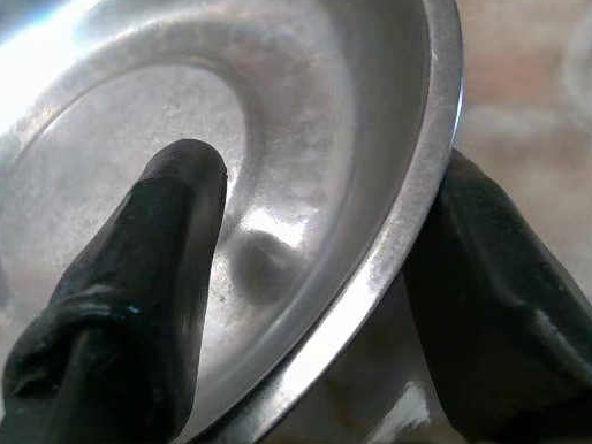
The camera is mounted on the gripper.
What's the range from the camera to the dish @ <96, 123>?
a) 67.7 in
b) 6.4 in
c) 14.0 in
d) 30.8 in
-> b)
Estimate the real-world distance between the dish @ <96, 123> and the surface at <112, 122>.
-> 0.3 in
In the actual world, the surface at <556, 92> is how far from the surface at <2, 316>?
a) 6.5 in
b) 4.1 in
-> a)
